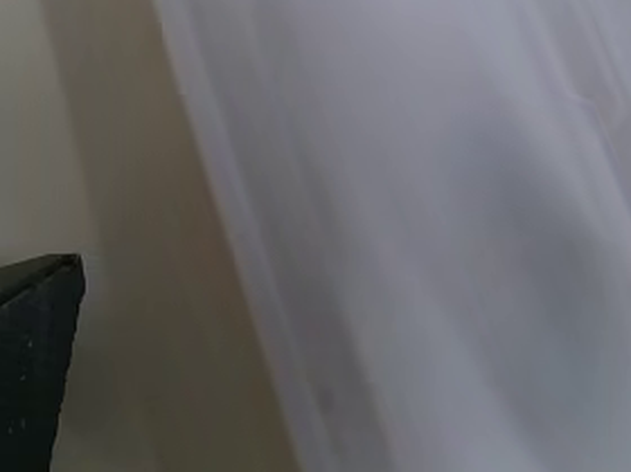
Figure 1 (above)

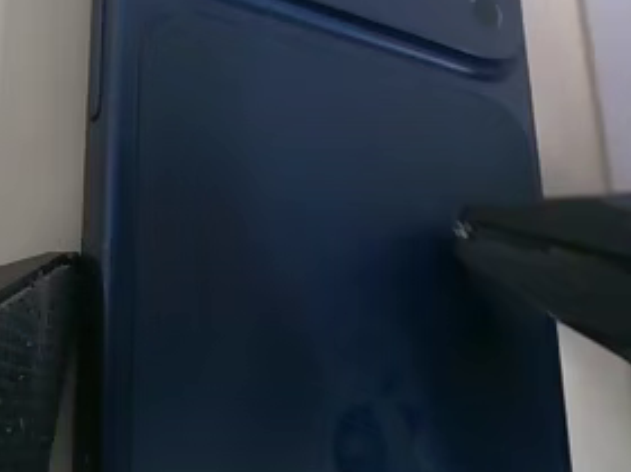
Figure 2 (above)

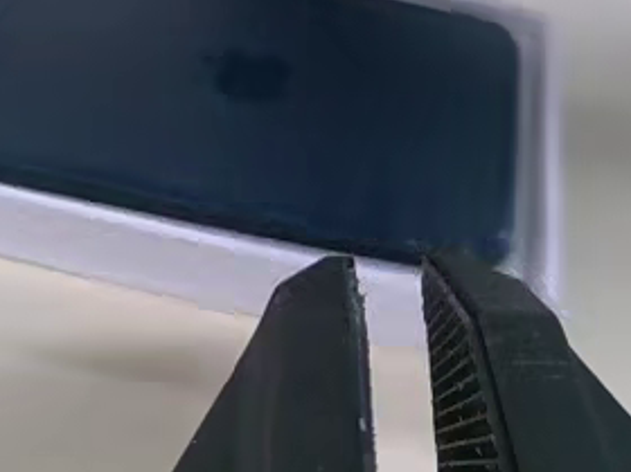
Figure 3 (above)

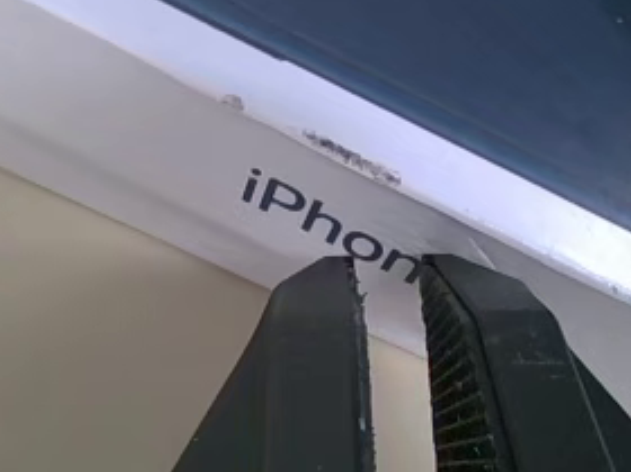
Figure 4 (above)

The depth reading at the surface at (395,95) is 95 mm.
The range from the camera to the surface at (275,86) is 91 mm.
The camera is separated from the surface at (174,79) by 89 mm.
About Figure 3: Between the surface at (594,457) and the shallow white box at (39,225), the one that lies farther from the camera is the shallow white box at (39,225).
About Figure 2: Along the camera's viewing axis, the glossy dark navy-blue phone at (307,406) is 108 mm out.
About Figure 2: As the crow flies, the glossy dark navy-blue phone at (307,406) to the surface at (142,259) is 27 mm.
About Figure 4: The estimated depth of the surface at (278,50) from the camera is 93 mm.
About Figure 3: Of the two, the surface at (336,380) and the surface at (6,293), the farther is the surface at (6,293).
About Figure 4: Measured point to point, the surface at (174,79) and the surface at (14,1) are 18 mm apart.
